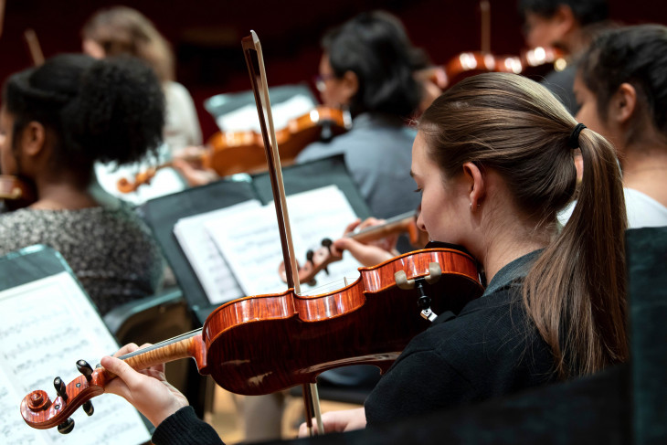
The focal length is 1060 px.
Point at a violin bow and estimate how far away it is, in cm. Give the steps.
Position in the image: (277, 193)
Opposite edges: (252, 31), (321, 431)
Size in the image = sqrt((321 - 252)**2 + (431 - 31)**2) = 406 px
Physical size ~ 53.1 cm
Depth = focal length * physical size / size in the image = 1060 * 53.1 / 406 = 138.6 cm
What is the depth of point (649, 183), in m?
1.737
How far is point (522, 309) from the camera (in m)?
1.287
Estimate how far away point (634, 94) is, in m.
1.759
